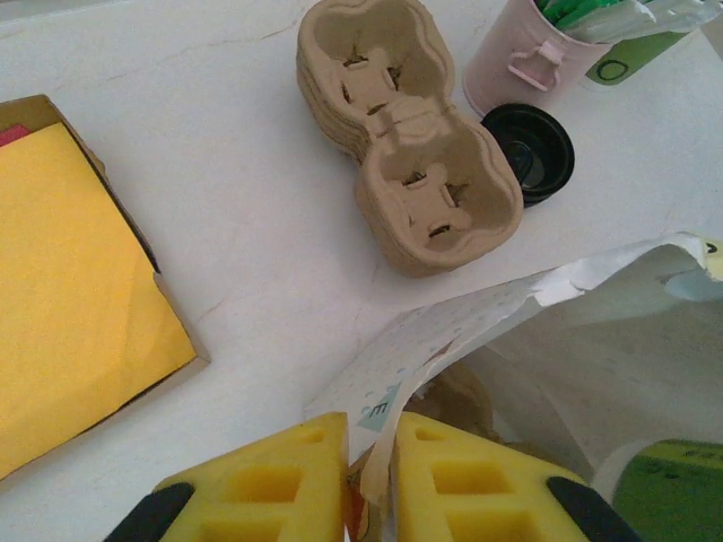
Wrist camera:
does the camera sit more than 23 cm from point (576,163)
(Y/N) -> Y
Work out how far point (66,46) is from the camera's viewpoint. Measure in cm. -> roughly 36.3 cm
Looking at this photo, would you say point (699,105) is nearer to the camera than point (51,199)? (Y/N) -> N
Depth of point (533,35) from the viewer (cm)? -> roughly 33.7 cm
Camera distance of point (51,418) (cm)? -> roughly 27.8 cm
point (478,117) further than 22 cm from cam
(Y/N) -> Y
Let me check the distance from point (66,46) to point (533,35). Measure in cm. -> roughly 37.6 cm
how far is it point (576,163) to point (51,199)
Measure in cm. -> roughly 45.7 cm
